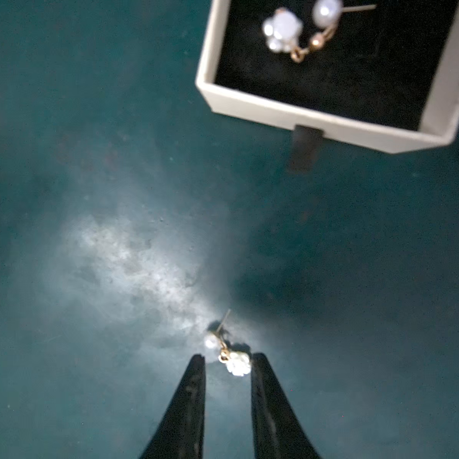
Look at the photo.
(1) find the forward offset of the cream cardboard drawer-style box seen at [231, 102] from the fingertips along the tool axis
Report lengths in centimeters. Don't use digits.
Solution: Four centimetres.
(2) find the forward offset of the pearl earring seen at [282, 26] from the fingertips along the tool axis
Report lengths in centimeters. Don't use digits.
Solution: Four centimetres.
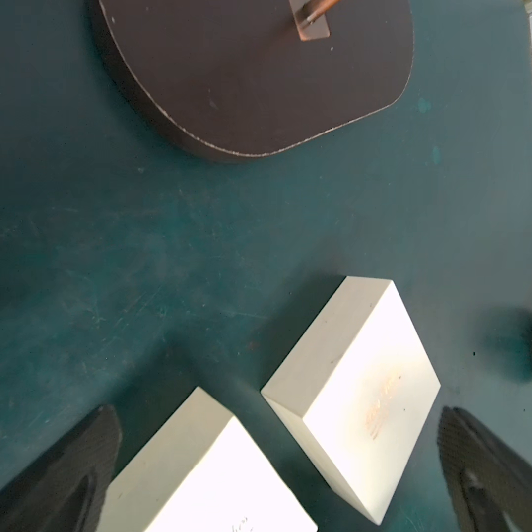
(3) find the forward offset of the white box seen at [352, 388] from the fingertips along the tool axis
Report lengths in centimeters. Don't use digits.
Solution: Six centimetres.
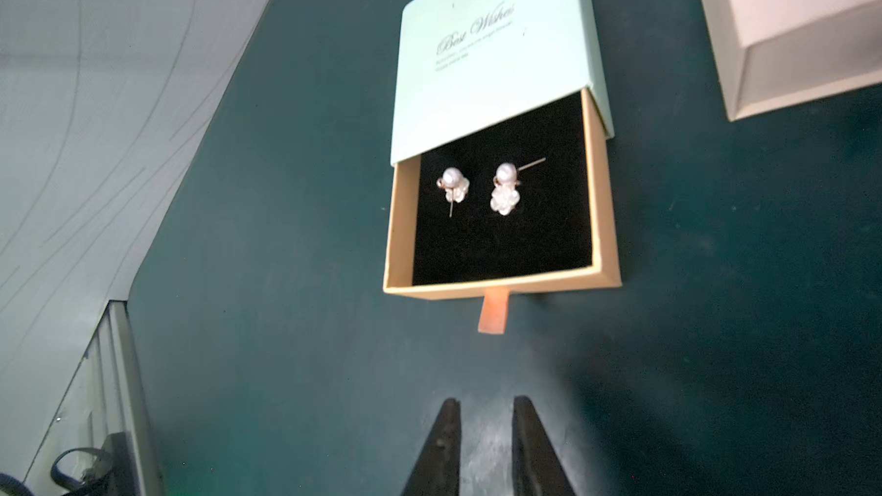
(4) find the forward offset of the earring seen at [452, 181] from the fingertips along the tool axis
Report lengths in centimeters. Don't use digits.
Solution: Seven centimetres.
